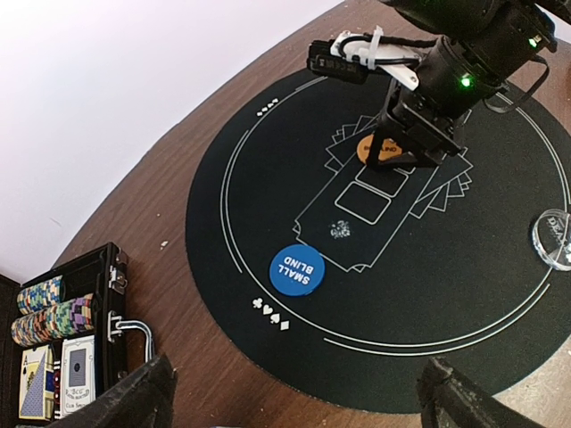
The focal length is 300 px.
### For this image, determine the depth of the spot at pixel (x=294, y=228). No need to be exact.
around 29 centimeters

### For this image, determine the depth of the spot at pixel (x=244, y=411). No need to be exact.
around 21 centimeters

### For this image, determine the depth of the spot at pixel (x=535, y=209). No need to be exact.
around 23 centimeters

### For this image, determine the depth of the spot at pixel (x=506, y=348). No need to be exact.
around 18 centimeters

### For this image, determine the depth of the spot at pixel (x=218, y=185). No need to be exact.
around 34 centimeters

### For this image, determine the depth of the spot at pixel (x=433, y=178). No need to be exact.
around 28 centimeters

